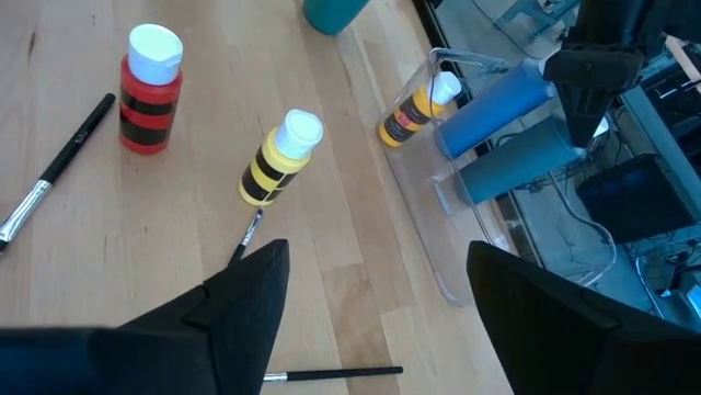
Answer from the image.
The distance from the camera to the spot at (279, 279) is 9 centimeters.
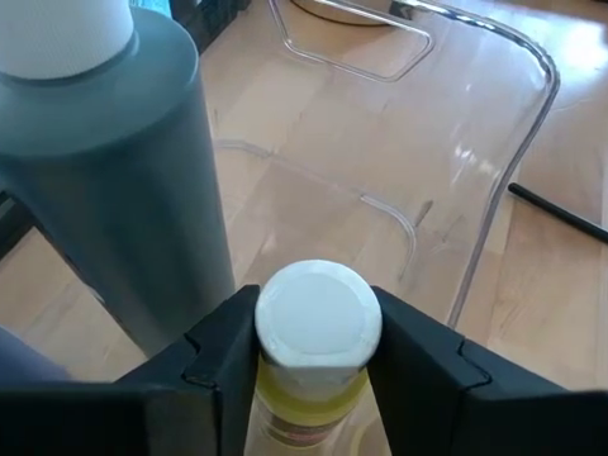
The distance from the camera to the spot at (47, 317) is 19 centimeters.
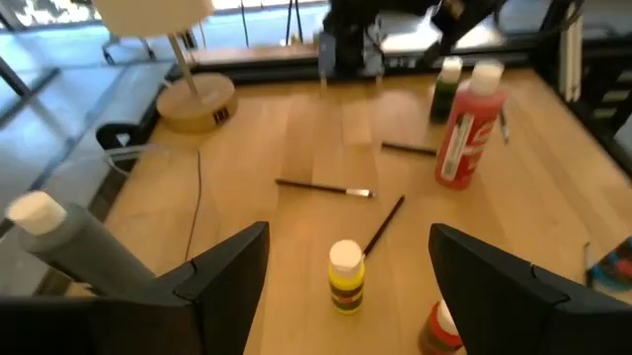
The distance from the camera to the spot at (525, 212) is 40 centimeters.
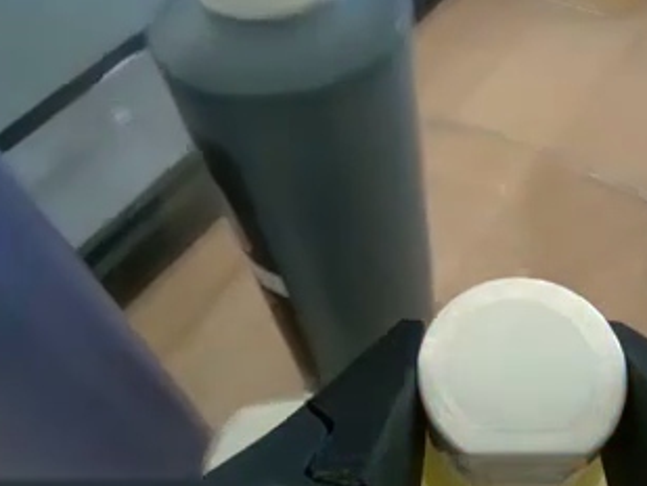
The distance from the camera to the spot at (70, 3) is 197 centimeters.
